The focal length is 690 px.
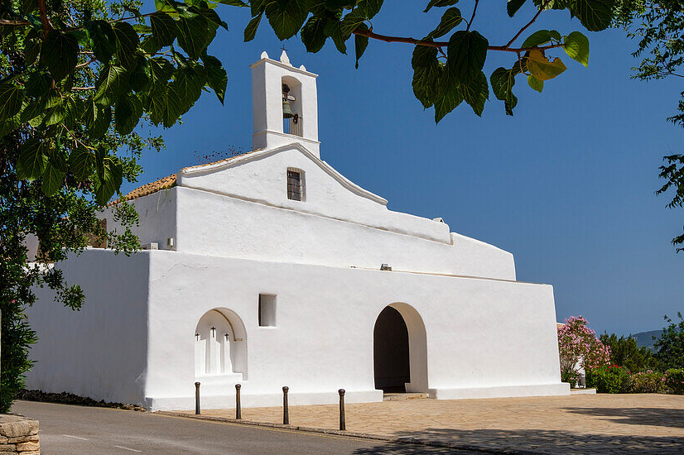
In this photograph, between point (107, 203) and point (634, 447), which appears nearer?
point (107, 203)

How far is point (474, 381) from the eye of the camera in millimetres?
23250

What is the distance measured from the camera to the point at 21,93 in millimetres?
3114

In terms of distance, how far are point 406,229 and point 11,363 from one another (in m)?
15.9

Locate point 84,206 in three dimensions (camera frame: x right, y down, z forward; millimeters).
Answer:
(-3910, -319, 10334)

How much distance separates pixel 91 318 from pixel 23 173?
16.3 meters

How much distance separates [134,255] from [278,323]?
4.35m

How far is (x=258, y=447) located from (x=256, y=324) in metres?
7.78

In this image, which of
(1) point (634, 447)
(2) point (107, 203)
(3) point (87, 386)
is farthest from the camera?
(3) point (87, 386)

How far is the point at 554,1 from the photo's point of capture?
2408 mm

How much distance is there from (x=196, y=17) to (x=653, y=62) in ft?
41.5

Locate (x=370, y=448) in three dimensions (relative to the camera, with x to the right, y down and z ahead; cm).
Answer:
(44, 350, 1111)

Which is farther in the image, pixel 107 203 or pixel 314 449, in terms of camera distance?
pixel 314 449

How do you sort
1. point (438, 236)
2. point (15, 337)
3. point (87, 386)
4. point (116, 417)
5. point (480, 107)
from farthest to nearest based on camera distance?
1. point (438, 236)
2. point (87, 386)
3. point (116, 417)
4. point (15, 337)
5. point (480, 107)

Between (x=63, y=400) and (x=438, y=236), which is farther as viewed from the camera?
(x=438, y=236)

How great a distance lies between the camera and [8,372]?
358 inches

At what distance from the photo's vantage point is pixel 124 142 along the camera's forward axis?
11016 mm

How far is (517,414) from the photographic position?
1695 centimetres

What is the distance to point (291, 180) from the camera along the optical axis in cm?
2137

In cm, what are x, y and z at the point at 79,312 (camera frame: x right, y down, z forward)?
(-729, 236, 1902)

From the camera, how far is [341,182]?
22.3m

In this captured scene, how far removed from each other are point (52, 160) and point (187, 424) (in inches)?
456

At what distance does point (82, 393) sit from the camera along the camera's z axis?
18.5 meters
